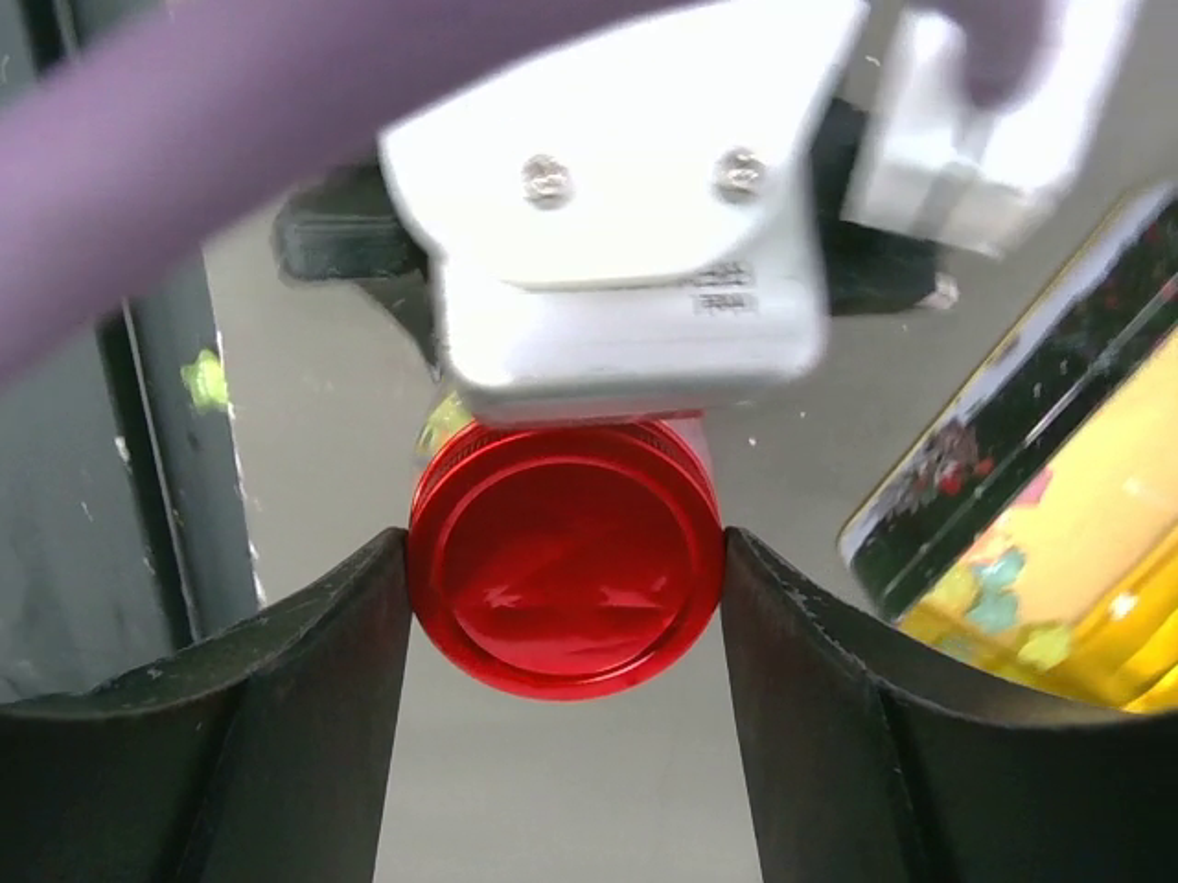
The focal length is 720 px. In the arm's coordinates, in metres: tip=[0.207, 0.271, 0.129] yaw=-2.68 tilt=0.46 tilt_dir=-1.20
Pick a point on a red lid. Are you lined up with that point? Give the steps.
Red lid: pixel (565, 556)
Going straight down, the gripper lands at: (570, 545)
Offset right in the image ~ -0.001 m
Offset up in the image ~ 0.003 m
Image right, in the arm's axes = (cos(yaw), sin(yaw)) = (cos(-2.68), sin(-2.68)) = (-0.895, -0.445)
Image up, in the arm's axes = (-sin(yaw), cos(yaw)) = (0.445, -0.895)
Move = offset right * image right + offset up * image up = -0.001 * (-0.895, -0.445) + 0.003 * (0.445, -0.895) = (0.002, -0.002) m
Target = tip + move = (0.207, 0.271) + (0.002, -0.002) = (0.209, 0.269) m
Distance to move = sqrt(0.002**2 + (-0.002)**2) = 0.003 m
Lined up (within 0.02 m)? 0.003 < 0.02, so yes
